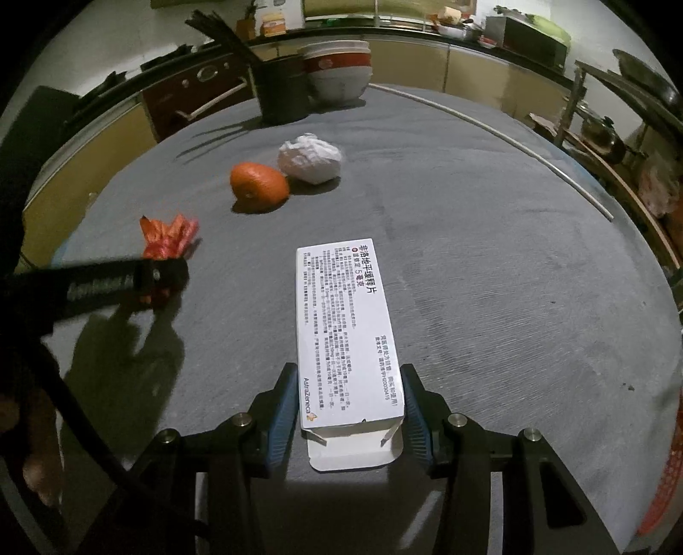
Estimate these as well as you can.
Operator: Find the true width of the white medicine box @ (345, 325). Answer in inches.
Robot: 1.7 in.
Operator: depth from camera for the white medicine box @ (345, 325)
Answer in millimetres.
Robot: 120 mm.
